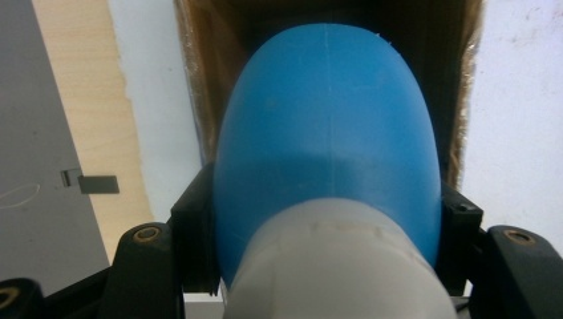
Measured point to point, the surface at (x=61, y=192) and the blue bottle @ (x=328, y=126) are 132 centimetres apart.
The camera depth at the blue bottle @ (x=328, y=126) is 7 centimetres.
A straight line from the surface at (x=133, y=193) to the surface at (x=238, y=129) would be 30 centimetres long.
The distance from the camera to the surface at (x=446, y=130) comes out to 11 centimetres.
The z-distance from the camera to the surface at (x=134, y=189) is 32 centimetres.
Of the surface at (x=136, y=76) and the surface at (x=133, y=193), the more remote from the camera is the surface at (x=133, y=193).
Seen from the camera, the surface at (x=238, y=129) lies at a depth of 8 centimetres.
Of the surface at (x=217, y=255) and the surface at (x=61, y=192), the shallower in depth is the surface at (x=217, y=255).
